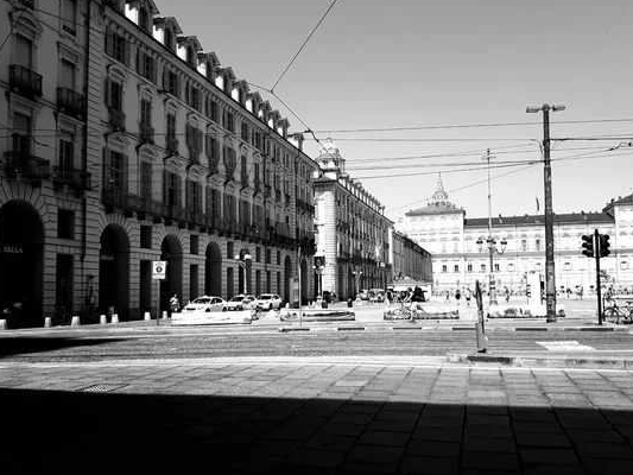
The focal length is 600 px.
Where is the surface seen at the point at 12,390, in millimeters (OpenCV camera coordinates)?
(-4817, 2419, 9523)

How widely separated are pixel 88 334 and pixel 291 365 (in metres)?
15.4

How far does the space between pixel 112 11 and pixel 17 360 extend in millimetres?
26377

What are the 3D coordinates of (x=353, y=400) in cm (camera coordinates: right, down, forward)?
(49, 218, 797)

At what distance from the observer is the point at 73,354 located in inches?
623

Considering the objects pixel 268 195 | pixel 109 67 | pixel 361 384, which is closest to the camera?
pixel 361 384

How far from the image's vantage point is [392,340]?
1896cm

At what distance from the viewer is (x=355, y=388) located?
8.88m

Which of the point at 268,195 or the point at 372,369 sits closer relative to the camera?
the point at 372,369

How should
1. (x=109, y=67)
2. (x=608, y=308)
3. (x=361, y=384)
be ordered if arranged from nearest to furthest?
(x=361, y=384) → (x=608, y=308) → (x=109, y=67)

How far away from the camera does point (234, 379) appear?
1001cm

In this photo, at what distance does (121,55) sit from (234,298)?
19330mm

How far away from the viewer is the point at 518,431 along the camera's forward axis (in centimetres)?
617

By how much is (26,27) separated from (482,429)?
1167 inches

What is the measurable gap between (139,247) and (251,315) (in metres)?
9.69

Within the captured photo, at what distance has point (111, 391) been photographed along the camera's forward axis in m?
9.15

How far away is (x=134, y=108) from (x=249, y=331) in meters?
19.4

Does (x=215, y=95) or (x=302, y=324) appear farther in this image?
(x=215, y=95)

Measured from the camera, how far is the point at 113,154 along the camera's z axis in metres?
35.1

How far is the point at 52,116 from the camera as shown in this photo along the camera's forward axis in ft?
98.7

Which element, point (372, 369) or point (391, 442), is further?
point (372, 369)

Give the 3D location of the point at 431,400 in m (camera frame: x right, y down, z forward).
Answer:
(1.52, 2.15, 7.88)

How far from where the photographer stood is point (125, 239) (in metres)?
36.3
